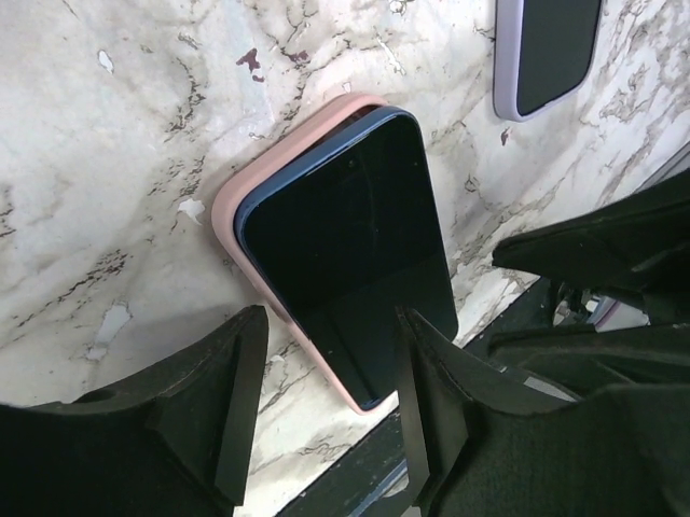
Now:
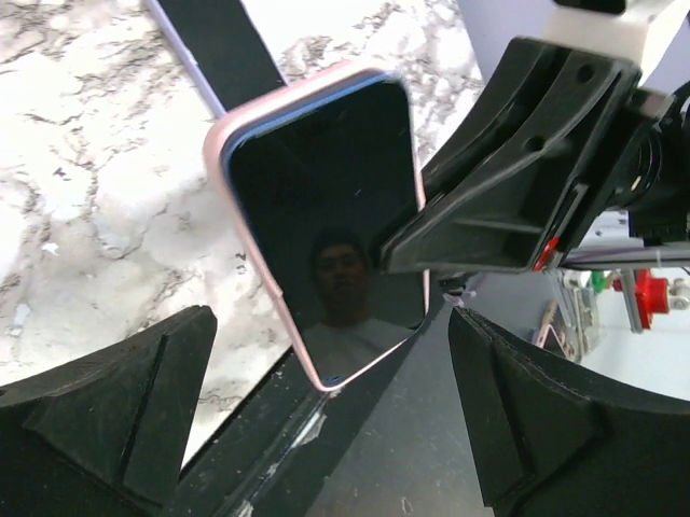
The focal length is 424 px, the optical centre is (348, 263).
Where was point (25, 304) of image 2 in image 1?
[122, 306]
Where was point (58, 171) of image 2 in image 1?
[249, 57]
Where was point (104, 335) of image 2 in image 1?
hidden
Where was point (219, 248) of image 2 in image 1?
hidden
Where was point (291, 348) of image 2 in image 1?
hidden
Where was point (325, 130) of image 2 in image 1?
moved
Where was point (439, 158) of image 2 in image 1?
moved
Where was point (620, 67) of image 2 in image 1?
out of view
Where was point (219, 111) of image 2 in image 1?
[511, 23]
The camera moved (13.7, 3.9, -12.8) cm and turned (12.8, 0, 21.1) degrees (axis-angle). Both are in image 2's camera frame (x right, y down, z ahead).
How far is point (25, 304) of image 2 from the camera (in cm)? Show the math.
Same point in image 1: (122, 306)
Lens distortion: small
Corrected for the turn = (122, 306) rotated by (-12.8, 0, -21.1) degrees = (157, 490)
Parallax in y = 490 - 304 = 186 px
Pixels from centre = 490 - 263 = 227 px
Depth = (focal length * move down - pixels from centre * move ahead) / parallax = (424 * 3.9 - 227 * (-12.8)) / 186 = (1653.6 - (-2905.6)) / 186 = 4559.2 / 186 = 24.5 cm
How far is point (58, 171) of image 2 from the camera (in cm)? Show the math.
Same point in image 1: (249, 57)
Lens distortion: small
Corrected for the turn = (249, 57) rotated by (-12.8, 0, -21.1) degrees = (209, 207)
Parallax in x = 209 - 58 = 151 px
Pixels from centre = 209 - 348 = -139 px
Depth = (focal length * move right - pixels from centre * move ahead) / parallax = (424 * 13.7 - (-139) * (-12.8)) / 151 = (5808.8 - 1779.2) / 151 = 4029.6 / 151 = 26.7 cm
